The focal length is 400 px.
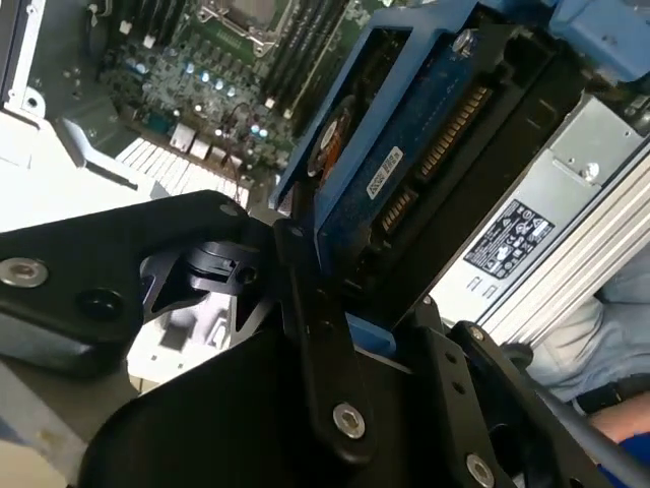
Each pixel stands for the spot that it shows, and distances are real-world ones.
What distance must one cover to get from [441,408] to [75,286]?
0.075 m

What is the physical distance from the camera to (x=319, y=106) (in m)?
0.415

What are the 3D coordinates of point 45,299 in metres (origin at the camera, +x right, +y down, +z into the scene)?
(-0.045, 0.009, 0.065)

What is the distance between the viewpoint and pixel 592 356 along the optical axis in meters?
0.884

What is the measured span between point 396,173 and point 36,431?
0.094 meters

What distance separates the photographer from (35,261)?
70 millimetres

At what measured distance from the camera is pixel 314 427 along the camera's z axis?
6.5cm

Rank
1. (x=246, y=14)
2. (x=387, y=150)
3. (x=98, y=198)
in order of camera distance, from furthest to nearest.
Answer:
(x=246, y=14)
(x=98, y=198)
(x=387, y=150)

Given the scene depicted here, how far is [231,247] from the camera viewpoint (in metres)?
0.106

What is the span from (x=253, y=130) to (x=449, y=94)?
33.7cm

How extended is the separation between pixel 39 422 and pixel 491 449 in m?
0.080

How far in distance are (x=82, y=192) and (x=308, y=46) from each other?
0.793ft

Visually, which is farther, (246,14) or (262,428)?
(246,14)

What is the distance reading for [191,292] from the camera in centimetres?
10.7

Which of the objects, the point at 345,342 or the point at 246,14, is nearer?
the point at 345,342

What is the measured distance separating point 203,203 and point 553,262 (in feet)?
1.135

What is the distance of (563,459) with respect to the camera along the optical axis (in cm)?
8.7

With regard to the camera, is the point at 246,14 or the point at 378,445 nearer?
the point at 378,445

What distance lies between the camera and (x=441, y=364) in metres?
0.097

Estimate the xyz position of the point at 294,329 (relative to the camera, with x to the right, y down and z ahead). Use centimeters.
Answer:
(-0.6, 1.9, 8.6)

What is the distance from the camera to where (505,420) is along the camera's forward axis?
10.3 cm

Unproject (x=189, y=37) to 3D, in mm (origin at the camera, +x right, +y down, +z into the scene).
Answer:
(-126, -193, 375)

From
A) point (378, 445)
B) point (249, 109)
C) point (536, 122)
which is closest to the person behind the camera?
point (378, 445)
